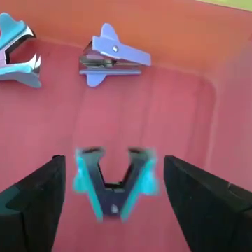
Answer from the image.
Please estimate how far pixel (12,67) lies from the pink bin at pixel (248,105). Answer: It comes to 17.0 centimeters.
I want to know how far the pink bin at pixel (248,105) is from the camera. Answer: About 16.0 centimeters.
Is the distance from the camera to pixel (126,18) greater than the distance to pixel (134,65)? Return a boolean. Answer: False
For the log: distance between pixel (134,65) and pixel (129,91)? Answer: Roughly 2.3 centimeters in a straight line.
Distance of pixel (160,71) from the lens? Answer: The depth is 20.1 centimeters.
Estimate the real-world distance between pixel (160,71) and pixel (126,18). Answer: 5.8 centimeters
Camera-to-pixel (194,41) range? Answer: Roughly 17.0 centimeters.
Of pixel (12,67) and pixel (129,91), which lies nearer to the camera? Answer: Pixel (12,67), it seems.
